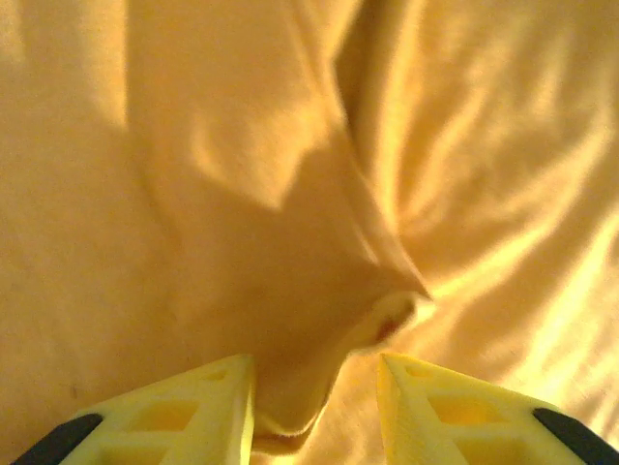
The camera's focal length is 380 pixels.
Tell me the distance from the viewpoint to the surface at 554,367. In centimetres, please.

14.0 cm

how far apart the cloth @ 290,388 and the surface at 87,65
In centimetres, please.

11.0 cm

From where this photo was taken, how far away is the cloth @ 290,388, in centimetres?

11.5 cm

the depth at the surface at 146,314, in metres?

0.114 m

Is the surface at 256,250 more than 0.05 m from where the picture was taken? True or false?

True

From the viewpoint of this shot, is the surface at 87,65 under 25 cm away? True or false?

True

